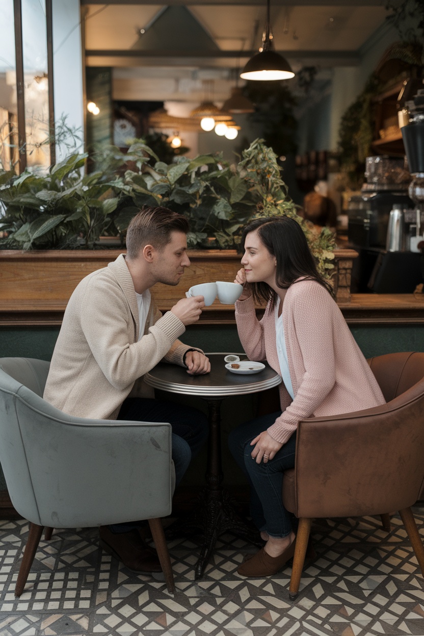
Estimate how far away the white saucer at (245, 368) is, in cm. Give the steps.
Edges: (225, 368), (265, 366)
Real span: about 14.7 cm
Span in the image = sqrt((265 - 225)^2 + (368 - 366)^2) = 40 px
Focal length: about 620 px
Distance from the camera = focal length * real span / span in the image = 620 * 14.7 / 40 = 227.8 cm
